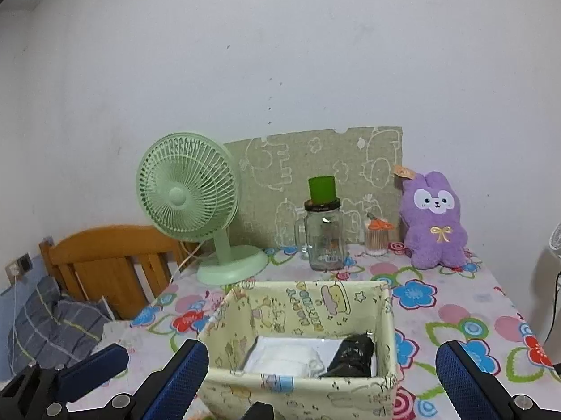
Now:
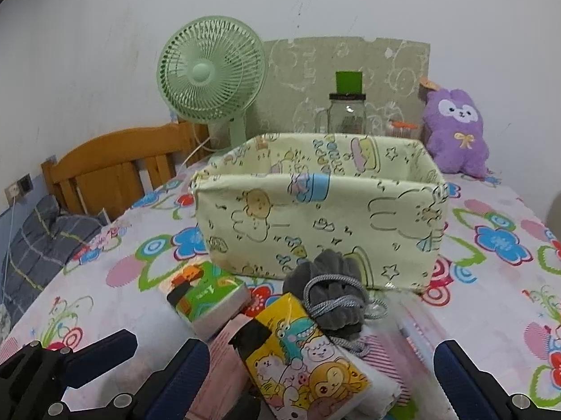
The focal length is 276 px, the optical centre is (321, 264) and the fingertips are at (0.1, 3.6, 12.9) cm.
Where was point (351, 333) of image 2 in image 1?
out of view
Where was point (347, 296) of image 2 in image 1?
out of view
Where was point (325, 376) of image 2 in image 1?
out of view
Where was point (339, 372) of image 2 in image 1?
out of view
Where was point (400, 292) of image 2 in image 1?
out of view
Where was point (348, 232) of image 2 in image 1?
[315, 408]
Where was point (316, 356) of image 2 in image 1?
out of view
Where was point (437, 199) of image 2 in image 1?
[384, 389]
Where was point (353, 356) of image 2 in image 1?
out of view
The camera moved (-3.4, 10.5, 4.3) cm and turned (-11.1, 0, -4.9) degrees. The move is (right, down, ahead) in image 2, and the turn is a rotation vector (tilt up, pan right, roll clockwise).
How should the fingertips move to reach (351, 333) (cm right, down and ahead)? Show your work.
Match in image 1: out of view, so can't triangulate
Estimated depth ≈ 17.7 cm
Right of the camera ≈ 2.0 cm
Down from the camera ≈ 4.6 cm
Offset = (right, down, depth) − fingertips = (2.0, 4.6, 17.7) − (0.1, 3.6, 12.9) = (1.9, 1.0, 4.8) cm
Between the fingers? no
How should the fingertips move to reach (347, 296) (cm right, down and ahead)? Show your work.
Match in image 1: out of view, so can't triangulate
Estimated depth ≈ 17.4 cm
Right of the camera = (x − centre x) × depth / focal length = (347 − 321) × 17.4 / 276 = 1.6 cm
Down from the camera = (y − centre y) × depth / focal length = (296 − 264) × 17.4 / 276 = 2.0 cm
Offset = (right, down, depth) − fingertips = (1.6, 2.0, 17.4) − (0.1, 3.6, 12.9) = (1.5, -1.6, 4.5) cm
Between the fingers? no
